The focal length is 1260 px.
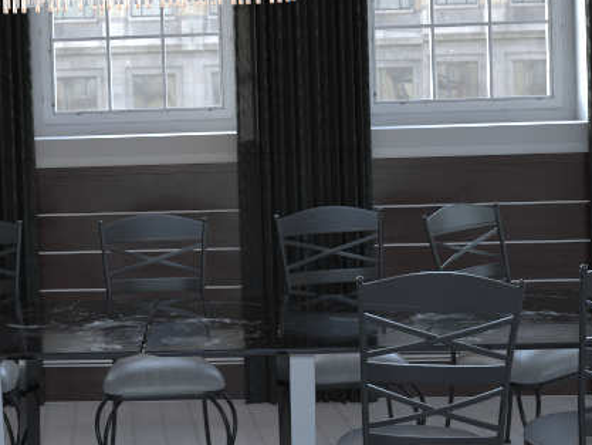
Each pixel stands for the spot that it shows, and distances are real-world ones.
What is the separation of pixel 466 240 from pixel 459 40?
97cm

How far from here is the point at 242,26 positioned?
5579 millimetres

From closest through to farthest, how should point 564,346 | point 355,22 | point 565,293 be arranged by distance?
point 564,346
point 565,293
point 355,22

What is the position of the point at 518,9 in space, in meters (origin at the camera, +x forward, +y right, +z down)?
(6.05, 1.04, -1.01)

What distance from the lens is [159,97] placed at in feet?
19.7

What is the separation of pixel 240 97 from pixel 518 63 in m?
1.38

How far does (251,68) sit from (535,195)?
1.38 metres

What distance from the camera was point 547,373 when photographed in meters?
4.53

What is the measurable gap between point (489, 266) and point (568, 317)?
992mm

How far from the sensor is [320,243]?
224 inches

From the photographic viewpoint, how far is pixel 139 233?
4.72 meters

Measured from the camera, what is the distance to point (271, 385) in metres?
5.73

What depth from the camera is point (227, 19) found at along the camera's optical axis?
5.96 metres

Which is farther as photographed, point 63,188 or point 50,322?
point 63,188

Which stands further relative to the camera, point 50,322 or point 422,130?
point 422,130

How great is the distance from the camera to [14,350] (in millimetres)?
3536

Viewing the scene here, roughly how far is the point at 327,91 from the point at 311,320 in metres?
1.90

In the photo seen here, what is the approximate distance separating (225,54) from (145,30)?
0.40 metres

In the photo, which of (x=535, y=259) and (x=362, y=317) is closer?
(x=362, y=317)

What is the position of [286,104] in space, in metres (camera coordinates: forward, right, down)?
(5.64, -0.04, -0.53)

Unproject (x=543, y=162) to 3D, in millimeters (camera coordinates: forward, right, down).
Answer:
(5760, 1081, -271)

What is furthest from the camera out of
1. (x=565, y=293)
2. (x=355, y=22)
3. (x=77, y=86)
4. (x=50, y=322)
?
(x=77, y=86)

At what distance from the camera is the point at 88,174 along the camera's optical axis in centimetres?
567
